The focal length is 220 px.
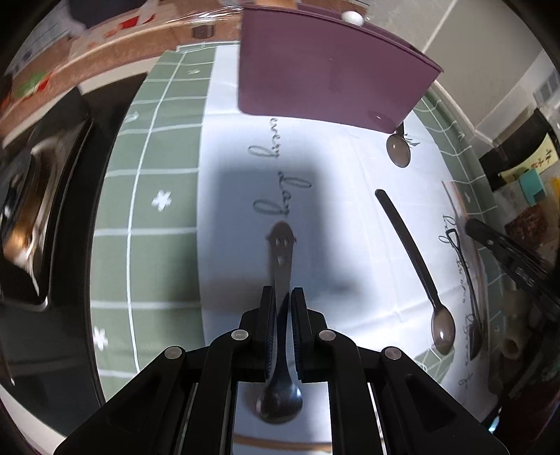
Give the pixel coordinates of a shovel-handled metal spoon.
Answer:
(475, 344)

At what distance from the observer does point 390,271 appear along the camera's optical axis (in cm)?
14.9

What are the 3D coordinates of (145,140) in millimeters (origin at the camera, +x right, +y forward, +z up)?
(-116, 144, 82)

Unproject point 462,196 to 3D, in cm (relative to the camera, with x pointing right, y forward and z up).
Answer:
(24.0, 20.5, 5.3)

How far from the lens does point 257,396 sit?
0.345ft

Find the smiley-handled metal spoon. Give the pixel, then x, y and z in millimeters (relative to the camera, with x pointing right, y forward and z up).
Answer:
(280, 266), at (0, 136, -19)

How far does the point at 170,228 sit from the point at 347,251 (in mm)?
122

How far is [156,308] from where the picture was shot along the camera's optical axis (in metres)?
0.111

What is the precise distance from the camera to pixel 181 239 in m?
0.129

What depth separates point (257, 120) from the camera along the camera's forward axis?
0.173m

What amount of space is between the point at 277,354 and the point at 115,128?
23.6cm

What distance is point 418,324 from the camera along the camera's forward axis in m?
0.138

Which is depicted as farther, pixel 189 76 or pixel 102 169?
pixel 189 76

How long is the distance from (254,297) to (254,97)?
15.8 cm

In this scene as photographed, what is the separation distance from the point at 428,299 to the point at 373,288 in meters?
0.062

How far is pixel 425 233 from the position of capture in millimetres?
169

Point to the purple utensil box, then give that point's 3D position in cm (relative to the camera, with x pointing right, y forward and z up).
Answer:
[326, 70], at (3.6, 13.1, 13.2)

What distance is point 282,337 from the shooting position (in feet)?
0.387

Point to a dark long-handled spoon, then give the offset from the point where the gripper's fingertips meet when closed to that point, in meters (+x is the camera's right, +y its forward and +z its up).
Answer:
(418, 264), offset (0.116, 0.023, 0.012)

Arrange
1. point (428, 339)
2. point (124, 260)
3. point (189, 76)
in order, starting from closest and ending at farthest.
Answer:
point (124, 260) → point (428, 339) → point (189, 76)
